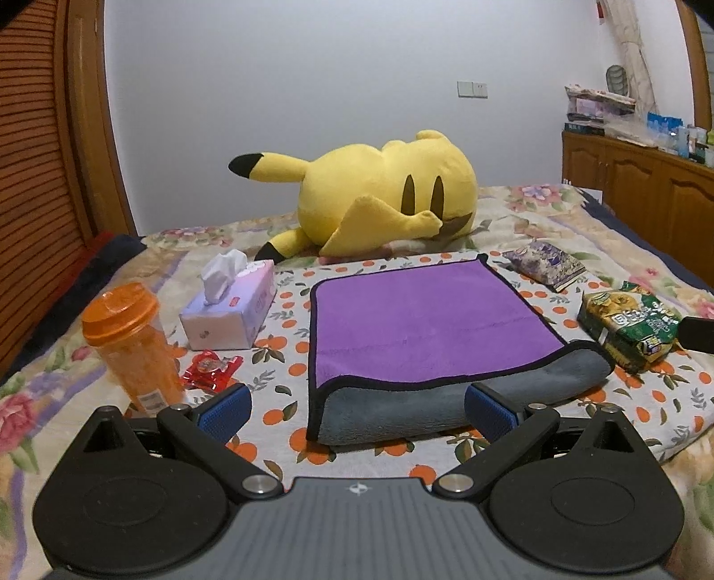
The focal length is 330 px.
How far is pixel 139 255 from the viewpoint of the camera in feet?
2.34

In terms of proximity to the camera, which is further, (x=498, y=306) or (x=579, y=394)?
(x=498, y=306)

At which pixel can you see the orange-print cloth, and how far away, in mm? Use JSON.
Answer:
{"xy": [285, 339], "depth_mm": 412}

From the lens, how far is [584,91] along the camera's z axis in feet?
4.03

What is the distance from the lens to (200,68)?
1.24 m

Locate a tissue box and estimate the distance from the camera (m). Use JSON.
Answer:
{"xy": [232, 308], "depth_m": 0.378}

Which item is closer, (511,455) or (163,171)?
(511,455)

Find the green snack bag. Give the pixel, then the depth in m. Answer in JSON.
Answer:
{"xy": [629, 325], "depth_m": 0.295}

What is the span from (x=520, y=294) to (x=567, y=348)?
16.2cm

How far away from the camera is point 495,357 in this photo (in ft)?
1.12

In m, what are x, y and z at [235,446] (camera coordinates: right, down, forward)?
(-0.113, 0.126, 0.269)

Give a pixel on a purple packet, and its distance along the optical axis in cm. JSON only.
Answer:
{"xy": [544, 263], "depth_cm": 47.5}

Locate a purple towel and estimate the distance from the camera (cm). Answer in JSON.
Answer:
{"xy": [423, 325], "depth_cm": 40.5}

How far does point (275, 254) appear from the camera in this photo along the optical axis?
2.281ft

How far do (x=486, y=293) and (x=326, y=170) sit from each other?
39.4cm

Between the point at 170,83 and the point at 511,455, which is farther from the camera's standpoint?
the point at 170,83

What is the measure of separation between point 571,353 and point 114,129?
2.22 m

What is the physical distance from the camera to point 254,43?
3.999 ft

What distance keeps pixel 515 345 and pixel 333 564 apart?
0.36 metres

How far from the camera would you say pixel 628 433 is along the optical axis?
0.221 feet

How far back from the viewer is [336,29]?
1226 millimetres

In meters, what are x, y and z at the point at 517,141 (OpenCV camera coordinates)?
(0.899, -0.956, 1.573)

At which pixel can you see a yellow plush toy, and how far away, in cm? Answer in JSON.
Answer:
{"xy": [379, 205], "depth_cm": 56.2}
